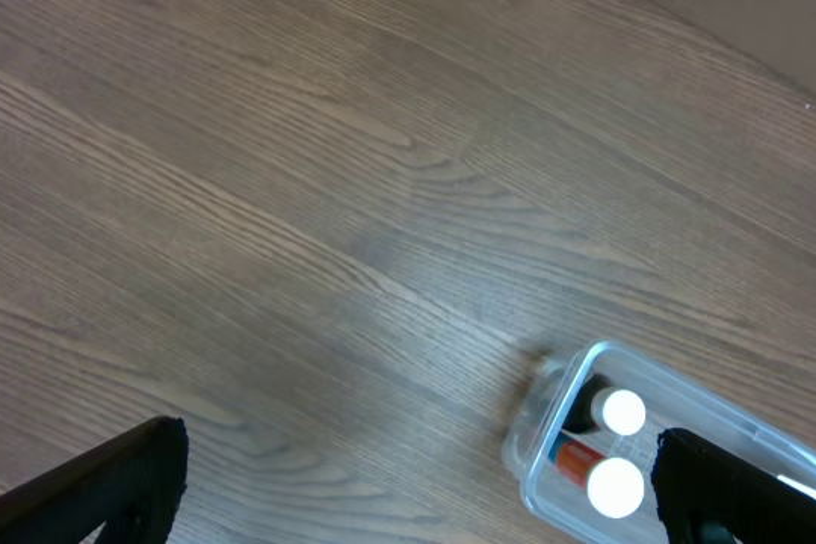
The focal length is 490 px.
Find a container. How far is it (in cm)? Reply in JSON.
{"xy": [683, 405], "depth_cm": 44.7}
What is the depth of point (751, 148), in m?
0.492
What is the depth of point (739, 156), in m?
0.489
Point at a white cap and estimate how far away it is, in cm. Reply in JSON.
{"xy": [617, 482], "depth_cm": 29.3}
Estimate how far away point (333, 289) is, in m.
0.423
